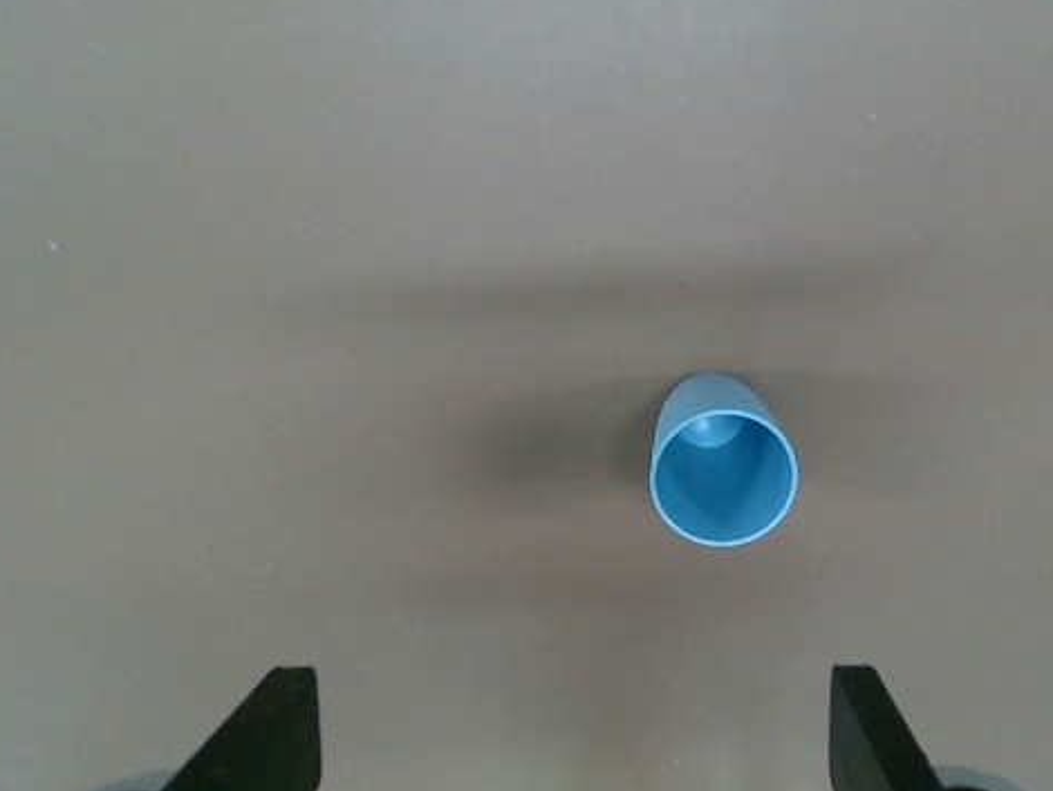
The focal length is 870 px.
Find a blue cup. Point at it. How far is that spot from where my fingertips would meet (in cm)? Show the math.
Where the fingertips would meet: at (577, 685), depth ≈ 16.4 cm
Blue cup: at (722, 460), depth ≈ 54.4 cm
Forward = object depth - fingertip depth = 54.4 - 16.4 = 38.0 cm
Right of the fingertips ≈ 6.7 cm
Down from the fingertips ≈ 0.2 cm
Straight-line distance = √(forward² + right² + down²) = √(38.0² + 6.7² + 0.2²) = 38.6 cm
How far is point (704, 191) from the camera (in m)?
0.517
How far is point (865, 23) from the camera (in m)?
0.490
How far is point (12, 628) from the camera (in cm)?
60.0
